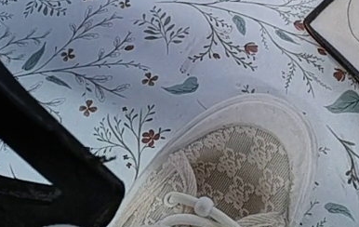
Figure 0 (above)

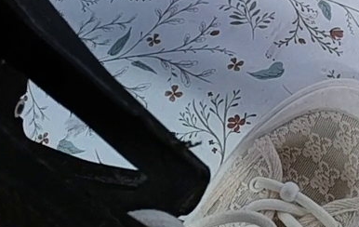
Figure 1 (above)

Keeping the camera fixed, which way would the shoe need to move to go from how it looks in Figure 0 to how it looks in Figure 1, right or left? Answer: right
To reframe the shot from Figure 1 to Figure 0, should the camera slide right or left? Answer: right
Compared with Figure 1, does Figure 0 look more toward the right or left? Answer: right
